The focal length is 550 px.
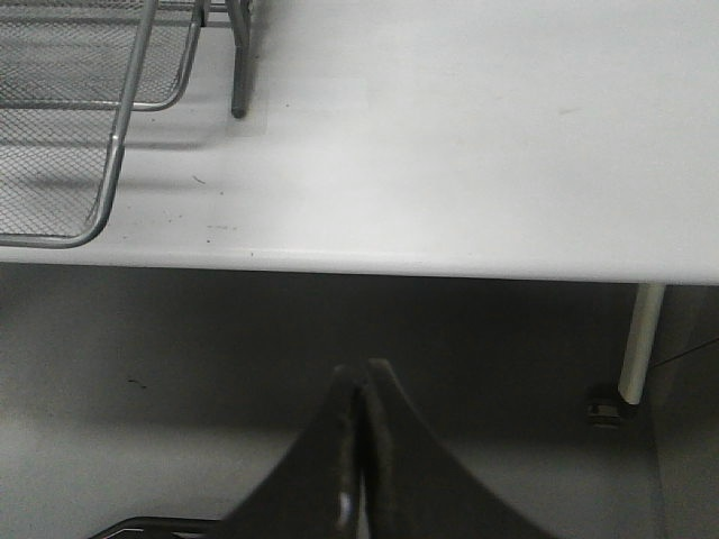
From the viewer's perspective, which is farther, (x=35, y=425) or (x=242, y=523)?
(x=35, y=425)

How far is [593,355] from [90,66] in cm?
95.1

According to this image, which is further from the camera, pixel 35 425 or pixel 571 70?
pixel 35 425

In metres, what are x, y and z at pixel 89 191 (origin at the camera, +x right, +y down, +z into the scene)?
(-0.192, -0.047, 0.401)

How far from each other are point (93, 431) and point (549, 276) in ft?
3.138

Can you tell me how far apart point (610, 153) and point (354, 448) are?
376 mm

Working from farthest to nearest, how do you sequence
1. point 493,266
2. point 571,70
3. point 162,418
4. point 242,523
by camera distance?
point 162,418
point 571,70
point 493,266
point 242,523

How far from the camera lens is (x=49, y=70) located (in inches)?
17.20

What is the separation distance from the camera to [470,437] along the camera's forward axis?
99.9cm

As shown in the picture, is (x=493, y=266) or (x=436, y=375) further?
(x=436, y=375)

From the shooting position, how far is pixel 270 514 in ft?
0.211

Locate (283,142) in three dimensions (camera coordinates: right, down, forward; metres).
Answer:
(-0.054, -0.085, 0.411)

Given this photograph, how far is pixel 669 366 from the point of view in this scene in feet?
2.857

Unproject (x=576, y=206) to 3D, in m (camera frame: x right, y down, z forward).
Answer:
(0.151, -0.035, 0.381)

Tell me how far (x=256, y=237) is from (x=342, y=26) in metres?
0.193

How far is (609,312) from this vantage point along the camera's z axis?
3.502 feet

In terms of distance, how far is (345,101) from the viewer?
1.383 feet

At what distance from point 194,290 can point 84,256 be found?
28.94 inches

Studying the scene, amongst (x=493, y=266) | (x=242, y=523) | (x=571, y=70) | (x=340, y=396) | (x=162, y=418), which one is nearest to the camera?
(x=242, y=523)

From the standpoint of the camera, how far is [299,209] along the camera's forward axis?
1.277ft

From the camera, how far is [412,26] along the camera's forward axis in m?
0.446

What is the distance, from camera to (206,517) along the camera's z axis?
3.166 feet

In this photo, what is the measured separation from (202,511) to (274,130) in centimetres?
80.0
